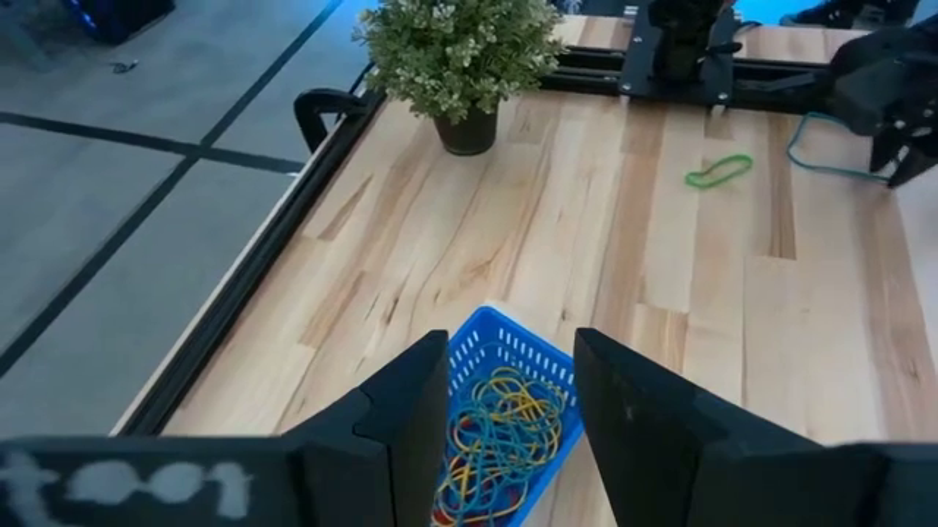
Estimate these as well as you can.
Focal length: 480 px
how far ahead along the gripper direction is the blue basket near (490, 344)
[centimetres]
24.4
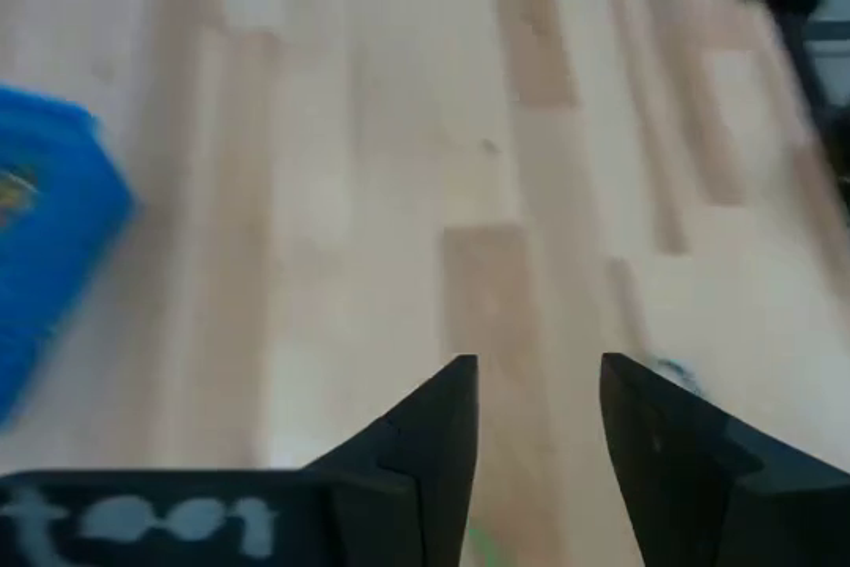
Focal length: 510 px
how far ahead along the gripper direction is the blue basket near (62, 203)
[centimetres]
11.9
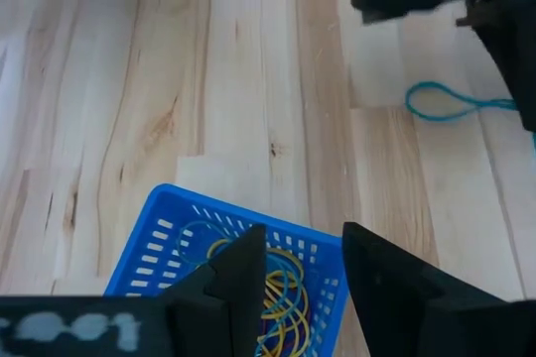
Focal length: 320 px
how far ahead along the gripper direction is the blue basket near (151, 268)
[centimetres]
5.9
